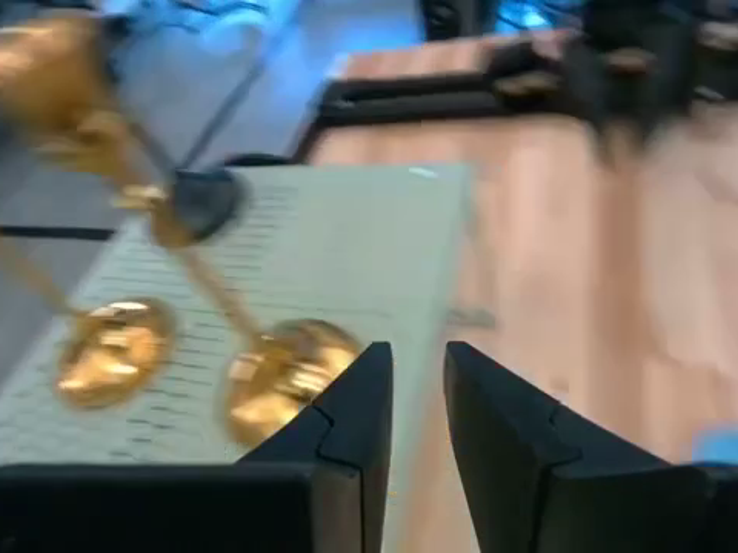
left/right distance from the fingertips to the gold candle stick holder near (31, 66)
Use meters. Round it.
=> left by 0.09 meters
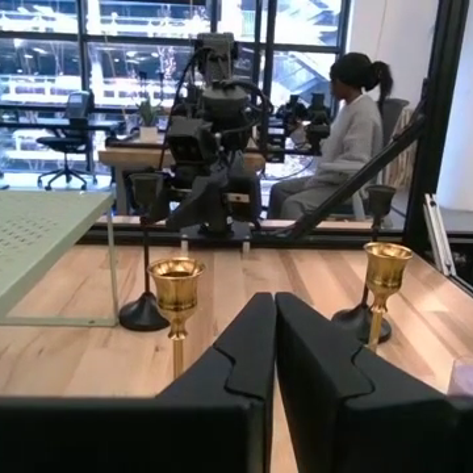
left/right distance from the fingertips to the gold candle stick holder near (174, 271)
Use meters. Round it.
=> left by 0.05 meters
